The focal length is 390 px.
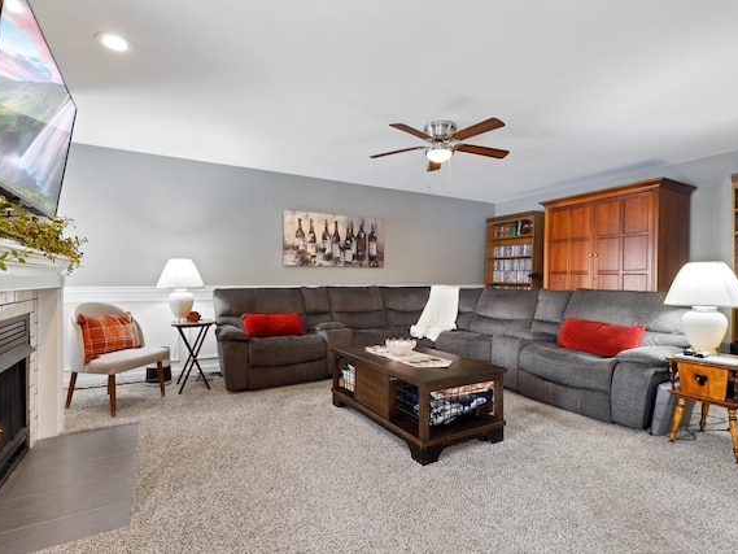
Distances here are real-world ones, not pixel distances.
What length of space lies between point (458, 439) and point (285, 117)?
2635 millimetres

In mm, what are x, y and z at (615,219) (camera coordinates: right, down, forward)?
(2733, -635, 4472)

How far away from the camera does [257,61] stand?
234 cm

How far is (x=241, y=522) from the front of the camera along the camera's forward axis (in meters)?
1.61

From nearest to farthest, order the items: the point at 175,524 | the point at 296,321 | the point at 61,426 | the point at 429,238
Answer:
the point at 175,524, the point at 61,426, the point at 296,321, the point at 429,238

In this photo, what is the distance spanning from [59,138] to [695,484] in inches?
145

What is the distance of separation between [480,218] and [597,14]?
4.55 meters

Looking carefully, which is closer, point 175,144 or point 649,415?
point 649,415

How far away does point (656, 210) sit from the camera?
4.07m

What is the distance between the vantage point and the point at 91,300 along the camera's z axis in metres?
3.79

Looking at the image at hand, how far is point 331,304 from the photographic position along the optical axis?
4.73 m

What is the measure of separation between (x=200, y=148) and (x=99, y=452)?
2833mm

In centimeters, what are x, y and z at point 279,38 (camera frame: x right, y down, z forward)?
(-49, -129, 212)

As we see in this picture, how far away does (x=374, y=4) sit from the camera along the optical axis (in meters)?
1.87

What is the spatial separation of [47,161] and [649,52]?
10.7 ft

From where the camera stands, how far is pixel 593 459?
2.23m

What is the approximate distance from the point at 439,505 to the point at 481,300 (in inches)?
125

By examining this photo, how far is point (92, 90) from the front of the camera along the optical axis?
2.67 meters

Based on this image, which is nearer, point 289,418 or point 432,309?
point 289,418

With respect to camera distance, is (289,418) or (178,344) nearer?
(289,418)

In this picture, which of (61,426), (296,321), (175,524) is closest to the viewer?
(175,524)

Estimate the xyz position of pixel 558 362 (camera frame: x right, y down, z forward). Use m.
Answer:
(1.46, 0.66, 3.11)

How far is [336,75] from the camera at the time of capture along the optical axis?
2508 mm
